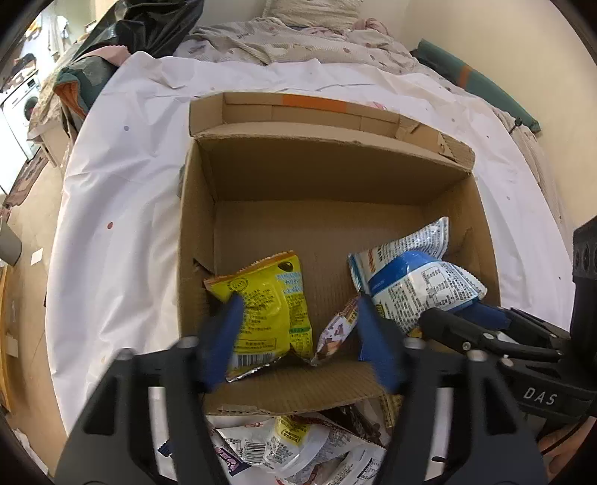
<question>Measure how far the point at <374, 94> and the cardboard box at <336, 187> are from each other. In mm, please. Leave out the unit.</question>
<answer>475</answer>
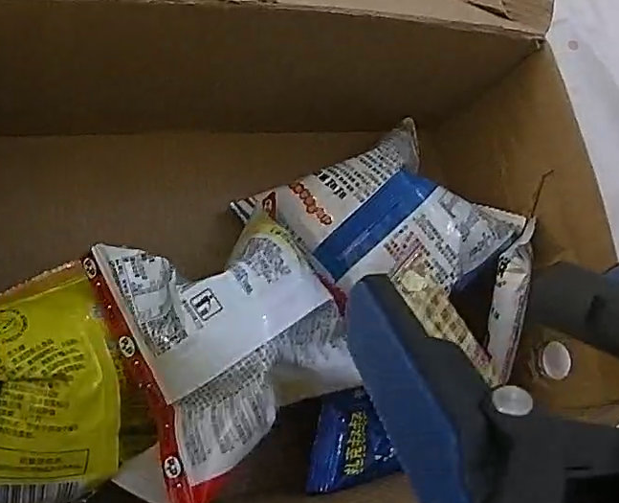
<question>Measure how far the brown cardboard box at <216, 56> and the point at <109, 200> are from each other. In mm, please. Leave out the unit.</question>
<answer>84</answer>
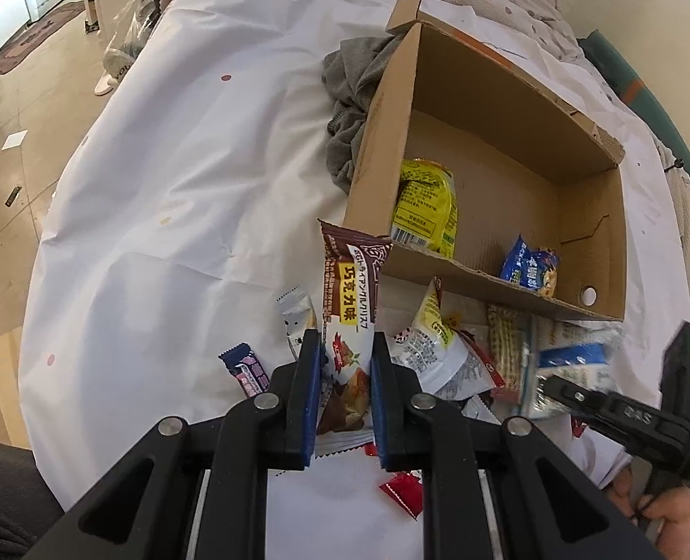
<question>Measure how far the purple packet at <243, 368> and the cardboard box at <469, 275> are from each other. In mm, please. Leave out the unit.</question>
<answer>153</answer>
